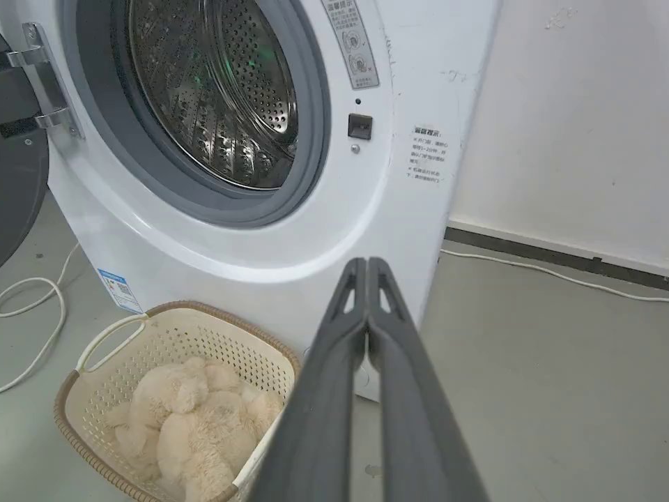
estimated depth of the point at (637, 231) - 73.4 cm
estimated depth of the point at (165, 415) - 49.7 cm
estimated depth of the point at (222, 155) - 53.0 cm
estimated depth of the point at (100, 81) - 43.9 cm
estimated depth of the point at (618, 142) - 65.5 cm
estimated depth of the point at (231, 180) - 55.0 cm
